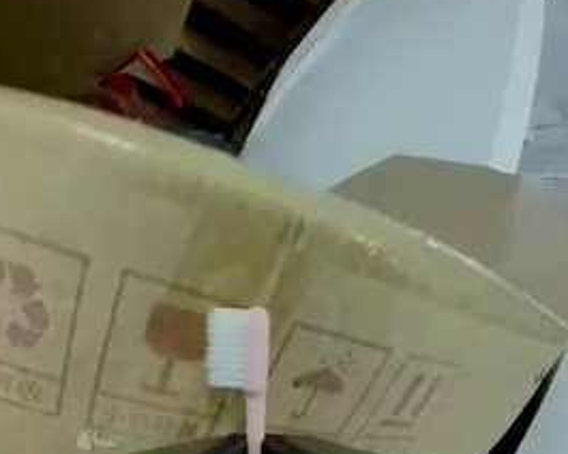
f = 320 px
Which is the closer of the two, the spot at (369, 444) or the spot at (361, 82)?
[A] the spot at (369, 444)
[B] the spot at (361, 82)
A

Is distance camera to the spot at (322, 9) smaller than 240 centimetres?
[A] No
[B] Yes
B

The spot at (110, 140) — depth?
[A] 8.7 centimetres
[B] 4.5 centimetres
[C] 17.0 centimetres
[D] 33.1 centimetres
A

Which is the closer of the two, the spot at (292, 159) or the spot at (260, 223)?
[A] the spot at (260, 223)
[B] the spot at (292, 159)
A

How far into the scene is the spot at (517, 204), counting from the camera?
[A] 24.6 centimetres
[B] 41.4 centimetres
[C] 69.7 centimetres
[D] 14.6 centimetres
B

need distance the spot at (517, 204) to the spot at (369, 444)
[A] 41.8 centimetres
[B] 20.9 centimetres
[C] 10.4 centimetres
A

